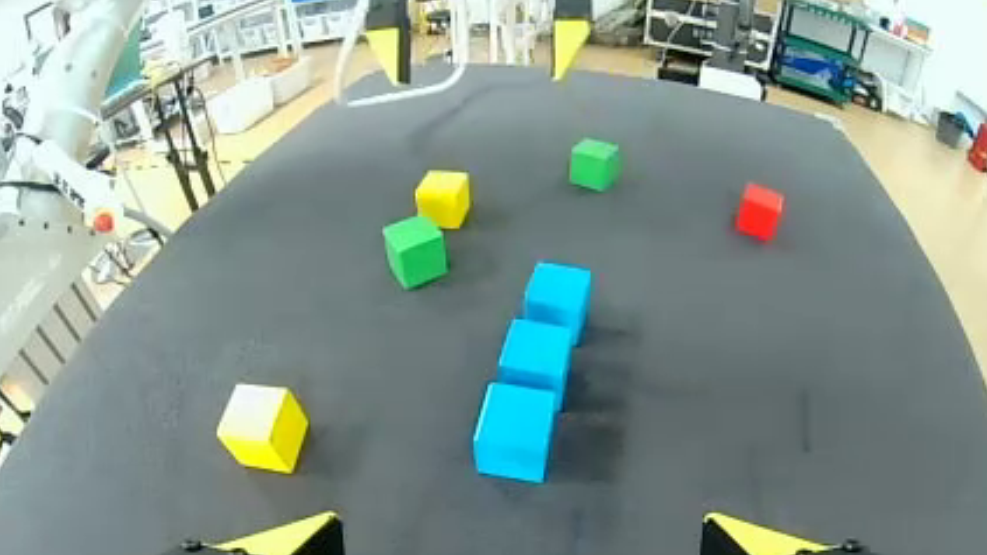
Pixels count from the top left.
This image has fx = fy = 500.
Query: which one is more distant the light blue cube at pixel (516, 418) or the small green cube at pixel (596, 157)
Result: the small green cube
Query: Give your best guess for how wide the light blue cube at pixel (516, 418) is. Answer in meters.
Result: about 0.030 m
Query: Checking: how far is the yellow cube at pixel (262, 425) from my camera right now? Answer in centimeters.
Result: about 19.1 cm
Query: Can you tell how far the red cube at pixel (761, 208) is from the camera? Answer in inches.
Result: about 13.0 in
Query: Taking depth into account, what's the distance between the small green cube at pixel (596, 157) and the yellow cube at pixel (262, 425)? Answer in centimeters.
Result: about 29.9 cm
